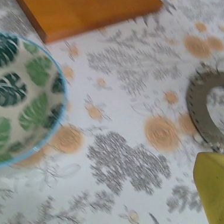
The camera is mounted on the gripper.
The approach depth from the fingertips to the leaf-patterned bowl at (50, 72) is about 12.3 centimetres.
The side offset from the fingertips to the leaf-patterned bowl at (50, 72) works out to 3.3 centimetres to the left.
